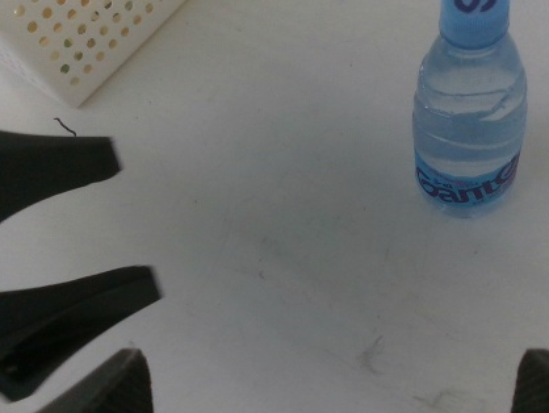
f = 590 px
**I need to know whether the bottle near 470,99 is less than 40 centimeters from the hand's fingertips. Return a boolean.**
True

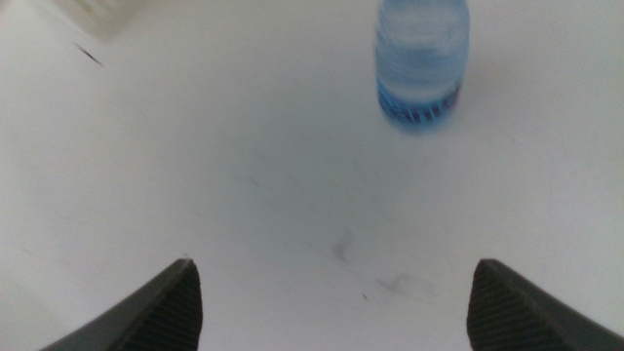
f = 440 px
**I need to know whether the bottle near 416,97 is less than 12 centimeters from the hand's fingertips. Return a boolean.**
False

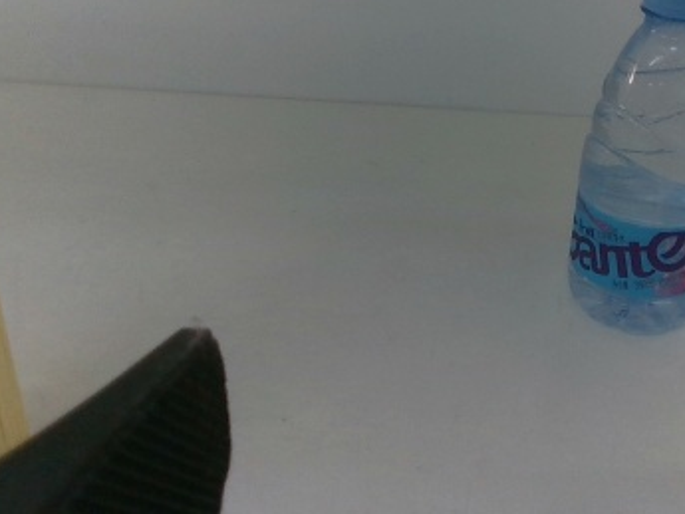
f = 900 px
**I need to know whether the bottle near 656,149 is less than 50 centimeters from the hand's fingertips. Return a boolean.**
True

